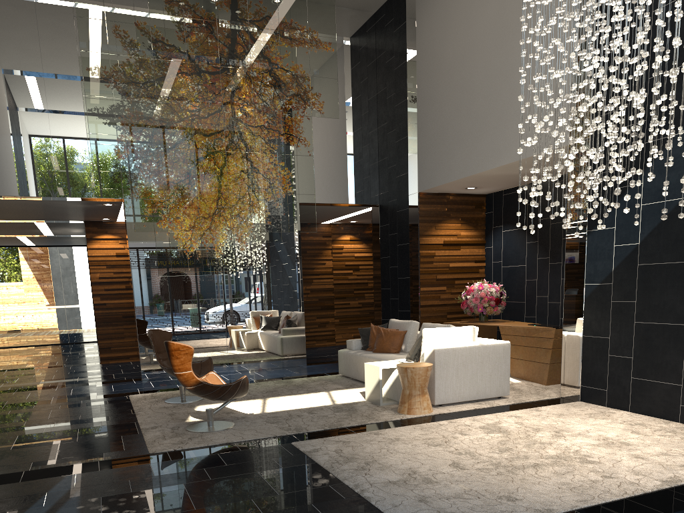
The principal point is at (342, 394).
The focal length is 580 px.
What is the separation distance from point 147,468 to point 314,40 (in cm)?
718

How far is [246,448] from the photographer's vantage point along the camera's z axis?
508cm

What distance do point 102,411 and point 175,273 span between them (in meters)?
3.11

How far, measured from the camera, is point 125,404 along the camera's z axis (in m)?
7.32

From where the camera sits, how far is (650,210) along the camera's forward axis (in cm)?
544

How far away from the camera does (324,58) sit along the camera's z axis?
342 inches

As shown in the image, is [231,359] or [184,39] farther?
[231,359]

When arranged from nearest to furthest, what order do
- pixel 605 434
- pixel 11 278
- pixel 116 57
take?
pixel 605 434 < pixel 116 57 < pixel 11 278

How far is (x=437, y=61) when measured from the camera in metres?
8.30

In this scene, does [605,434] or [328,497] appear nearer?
[328,497]

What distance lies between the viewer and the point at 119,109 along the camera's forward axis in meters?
7.73

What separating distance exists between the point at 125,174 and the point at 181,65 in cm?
170

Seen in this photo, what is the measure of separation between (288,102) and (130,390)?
4856 millimetres

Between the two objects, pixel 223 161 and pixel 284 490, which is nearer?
pixel 284 490

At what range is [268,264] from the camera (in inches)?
385

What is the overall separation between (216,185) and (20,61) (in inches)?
122

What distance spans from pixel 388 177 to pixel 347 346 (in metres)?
3.36

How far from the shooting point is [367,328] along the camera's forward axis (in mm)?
8591

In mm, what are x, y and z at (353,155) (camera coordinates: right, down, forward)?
(204, -4182, 10054)

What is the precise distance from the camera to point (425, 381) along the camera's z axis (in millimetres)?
6107

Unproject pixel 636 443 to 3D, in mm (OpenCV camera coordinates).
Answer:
(2435, 405, 4756)

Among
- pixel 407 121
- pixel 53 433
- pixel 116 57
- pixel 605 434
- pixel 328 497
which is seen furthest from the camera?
pixel 407 121

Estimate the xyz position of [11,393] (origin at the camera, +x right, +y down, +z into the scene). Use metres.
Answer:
(-4.90, -0.03, 8.52)
